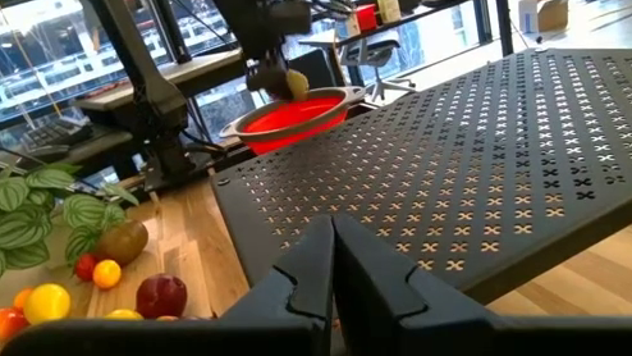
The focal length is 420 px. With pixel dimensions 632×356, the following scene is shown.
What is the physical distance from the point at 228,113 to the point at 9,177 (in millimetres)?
2851

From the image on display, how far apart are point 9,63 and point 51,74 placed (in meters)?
0.32

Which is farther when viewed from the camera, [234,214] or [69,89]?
[69,89]

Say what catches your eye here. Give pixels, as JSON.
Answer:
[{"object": "red bowl", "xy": [293, 119]}]

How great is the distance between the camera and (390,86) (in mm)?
3753

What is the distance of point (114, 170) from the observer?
114.3cm

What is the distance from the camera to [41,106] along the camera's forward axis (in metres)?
3.27

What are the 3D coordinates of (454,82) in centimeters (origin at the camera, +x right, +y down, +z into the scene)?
(12.1, -8.4, 36.5)

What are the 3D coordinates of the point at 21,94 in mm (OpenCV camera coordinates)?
(-2387, -676, 3201)

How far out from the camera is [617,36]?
3.63 metres

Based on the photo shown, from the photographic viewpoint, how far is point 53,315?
1.473 feet

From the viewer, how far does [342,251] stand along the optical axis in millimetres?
87

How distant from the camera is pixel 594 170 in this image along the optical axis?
0.20 metres

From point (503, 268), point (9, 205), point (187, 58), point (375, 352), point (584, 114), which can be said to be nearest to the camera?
point (375, 352)

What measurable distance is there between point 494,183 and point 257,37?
0.42m

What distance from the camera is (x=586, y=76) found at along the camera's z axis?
30.2cm

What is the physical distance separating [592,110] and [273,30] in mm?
396

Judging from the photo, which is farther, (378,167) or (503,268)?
(378,167)
